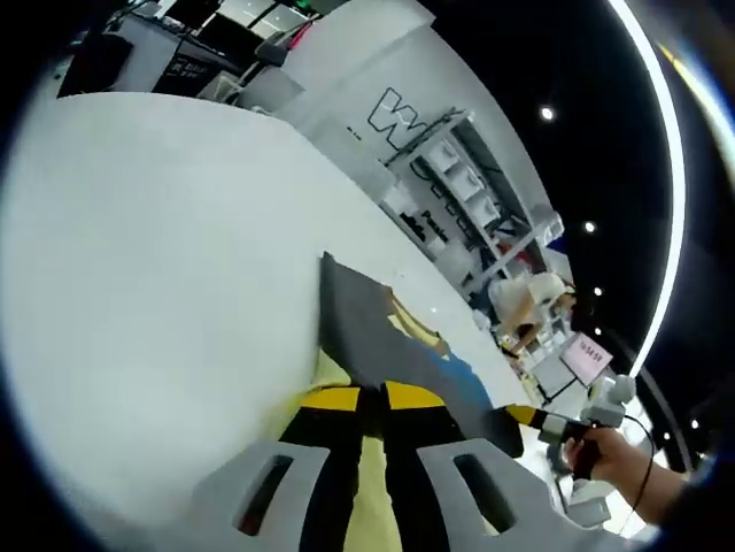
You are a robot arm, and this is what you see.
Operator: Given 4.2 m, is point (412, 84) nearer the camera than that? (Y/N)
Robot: Y
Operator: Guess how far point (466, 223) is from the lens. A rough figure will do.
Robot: 2.8 m
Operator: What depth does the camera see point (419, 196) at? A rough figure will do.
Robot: 2.6 m
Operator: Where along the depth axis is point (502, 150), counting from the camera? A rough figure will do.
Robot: 2.4 m
